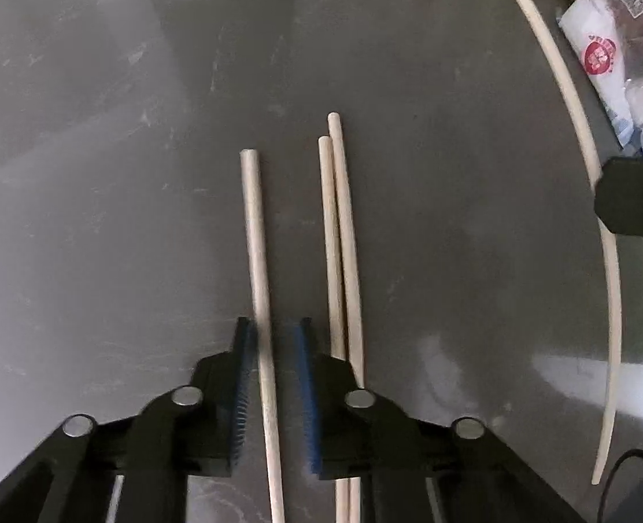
Operator: If I drew a straight line from the point at (115, 449) to the point at (476, 181), how long would it be? Report lengths in cm. Answer in JSON.
Robot: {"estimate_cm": 16.5}
Operator: So how far away from us is the point at (115, 449) in this picture? Report lengths in cm. Answer in JSON.
Robot: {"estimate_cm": 6.3}
Operator: Which one is closer to the lens, the point at (476, 181) or the point at (62, 207), in this image? Answer in JSON.
Robot: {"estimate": "point at (62, 207)"}
Operator: So is the point at (14, 452) further from the camera than 5 centimetres, would you say? Answer in JSON.
Robot: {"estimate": true}
Operator: If I'm looking through this camera, how far away is the point at (411, 115)? Report lengths in cm. Answer in JSON.
Robot: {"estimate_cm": 14.9}
Operator: Check: the point at (267, 382) nearer than 8 centimetres to camera? Answer in JSON.
Robot: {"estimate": false}
Operator: How far does the camera sit from the point at (198, 316)? Report lengths in cm. Answer in JSON.
Robot: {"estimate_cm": 12.8}
